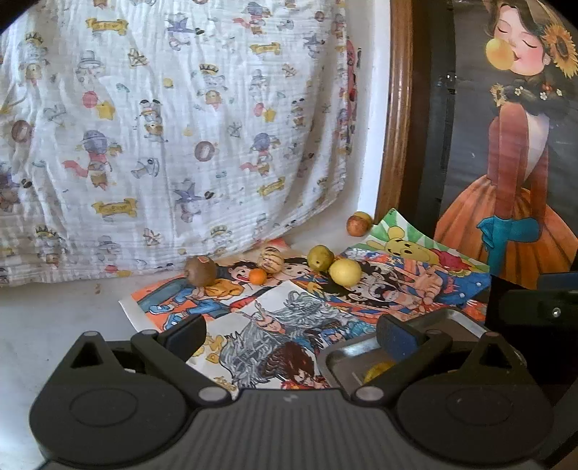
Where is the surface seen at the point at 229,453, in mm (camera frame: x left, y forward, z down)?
(12, 40, 39)

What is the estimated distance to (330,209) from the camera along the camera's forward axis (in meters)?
0.778

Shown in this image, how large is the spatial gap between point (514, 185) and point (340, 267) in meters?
0.743

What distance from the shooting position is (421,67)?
0.682 meters

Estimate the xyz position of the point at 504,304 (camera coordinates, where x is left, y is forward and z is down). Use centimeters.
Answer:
(-12.1, 11.5, 3.0)

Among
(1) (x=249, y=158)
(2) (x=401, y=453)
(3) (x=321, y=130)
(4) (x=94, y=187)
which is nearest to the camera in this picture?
(2) (x=401, y=453)

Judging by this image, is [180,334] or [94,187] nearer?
[180,334]

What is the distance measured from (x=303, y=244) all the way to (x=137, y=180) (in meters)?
0.449

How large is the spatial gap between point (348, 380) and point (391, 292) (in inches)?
10.06

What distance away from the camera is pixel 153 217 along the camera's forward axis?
38.8 centimetres

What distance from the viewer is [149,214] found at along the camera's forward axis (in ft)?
1.254

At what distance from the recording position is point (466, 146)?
2.487ft

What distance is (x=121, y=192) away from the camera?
335 millimetres

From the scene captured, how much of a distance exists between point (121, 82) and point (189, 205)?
237mm

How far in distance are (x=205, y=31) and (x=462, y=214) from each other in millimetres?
961

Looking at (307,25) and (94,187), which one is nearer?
(94,187)

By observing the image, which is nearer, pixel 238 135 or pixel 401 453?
pixel 401 453

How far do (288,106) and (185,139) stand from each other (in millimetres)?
227

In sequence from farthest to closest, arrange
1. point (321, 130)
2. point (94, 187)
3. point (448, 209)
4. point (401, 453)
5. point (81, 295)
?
point (448, 209)
point (321, 130)
point (81, 295)
point (94, 187)
point (401, 453)

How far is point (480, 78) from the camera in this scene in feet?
2.055

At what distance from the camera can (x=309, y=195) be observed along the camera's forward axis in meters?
0.647

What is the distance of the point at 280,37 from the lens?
419 millimetres

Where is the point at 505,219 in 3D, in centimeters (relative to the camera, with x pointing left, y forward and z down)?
(-75.7, 72.3, -11.1)
